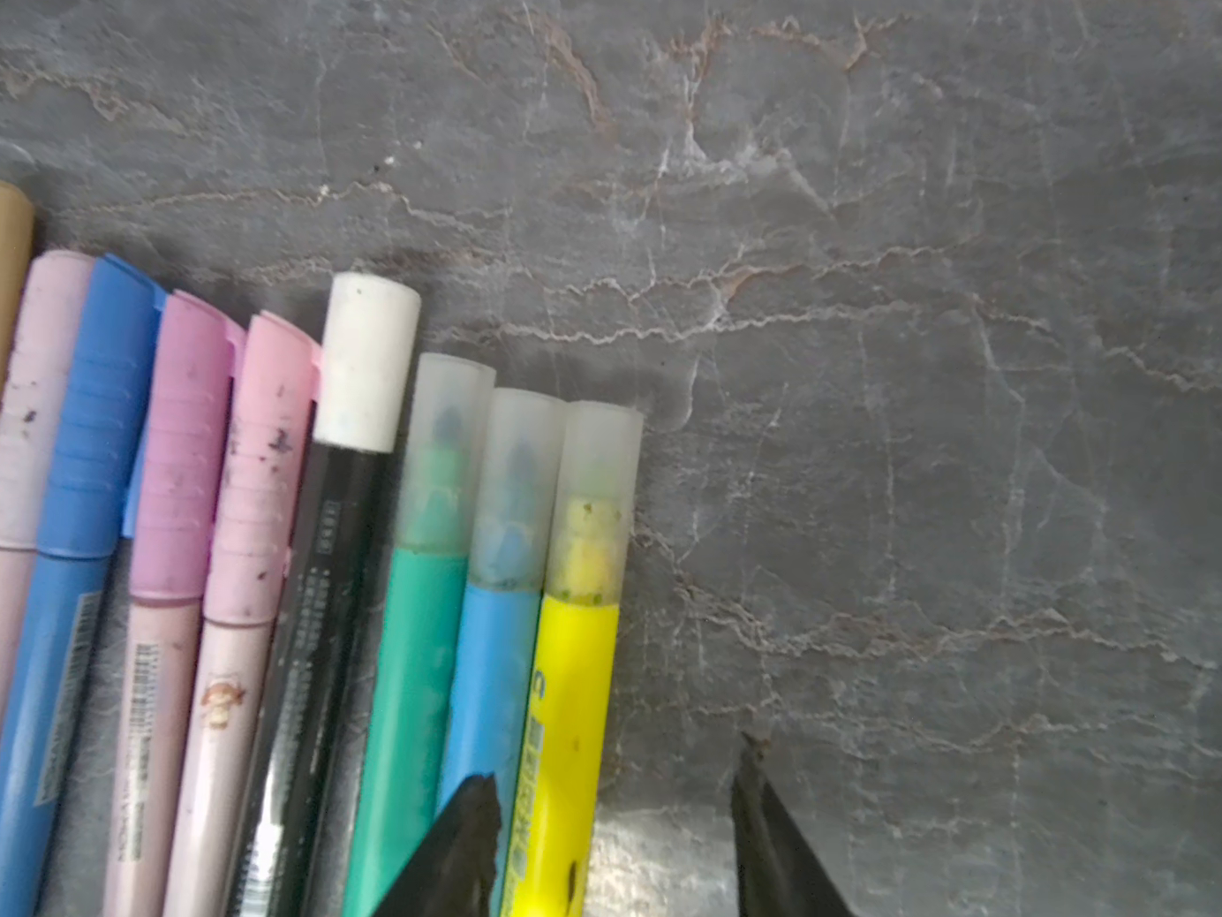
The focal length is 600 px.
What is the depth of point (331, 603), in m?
0.12
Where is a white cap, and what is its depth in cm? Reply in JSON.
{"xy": [370, 307], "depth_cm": 11.4}
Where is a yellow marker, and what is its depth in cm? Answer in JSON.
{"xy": [599, 448], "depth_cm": 11.5}
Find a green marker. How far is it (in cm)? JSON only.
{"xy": [453, 385], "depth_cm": 11.5}
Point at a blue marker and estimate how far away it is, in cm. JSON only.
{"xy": [94, 458], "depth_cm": 12.2}
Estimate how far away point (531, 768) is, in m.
0.11
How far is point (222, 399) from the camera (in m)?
0.12
